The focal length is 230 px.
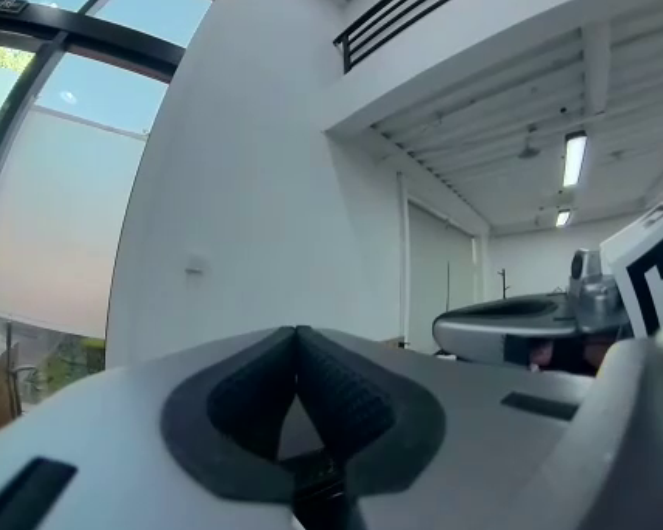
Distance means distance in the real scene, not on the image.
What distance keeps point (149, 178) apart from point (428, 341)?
11.402ft

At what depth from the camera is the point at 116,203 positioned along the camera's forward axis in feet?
2.976

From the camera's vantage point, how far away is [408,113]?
1762 millimetres

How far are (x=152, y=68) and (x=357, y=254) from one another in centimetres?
208.7

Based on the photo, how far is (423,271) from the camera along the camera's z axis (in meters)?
3.069

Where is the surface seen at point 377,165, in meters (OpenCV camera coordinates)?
(0.478, -0.967, 2.172)

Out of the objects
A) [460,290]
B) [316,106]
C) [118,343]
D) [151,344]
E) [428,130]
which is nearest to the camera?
[118,343]

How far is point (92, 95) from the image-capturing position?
2.327ft

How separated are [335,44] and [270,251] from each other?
2368mm

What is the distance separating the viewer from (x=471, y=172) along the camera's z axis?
2788 mm

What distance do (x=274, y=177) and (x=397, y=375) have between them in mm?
1435

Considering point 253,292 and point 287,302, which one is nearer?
point 253,292

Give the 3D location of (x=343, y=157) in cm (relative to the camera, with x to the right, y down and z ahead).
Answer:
(11.8, -88.4, 180.3)

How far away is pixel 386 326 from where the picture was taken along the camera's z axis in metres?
2.146

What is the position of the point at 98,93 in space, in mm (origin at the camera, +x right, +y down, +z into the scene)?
(-1426, -1004, 735)

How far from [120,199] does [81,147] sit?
1.343 ft

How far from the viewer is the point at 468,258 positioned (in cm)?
462.0

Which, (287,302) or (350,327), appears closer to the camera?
(287,302)

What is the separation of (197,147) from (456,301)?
14.071ft

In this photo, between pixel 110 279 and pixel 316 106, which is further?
pixel 316 106

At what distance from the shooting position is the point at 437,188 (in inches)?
123.17

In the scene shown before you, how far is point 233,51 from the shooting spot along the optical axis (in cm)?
106.2

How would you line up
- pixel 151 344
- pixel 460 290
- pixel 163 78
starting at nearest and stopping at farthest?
1. pixel 151 344
2. pixel 163 78
3. pixel 460 290
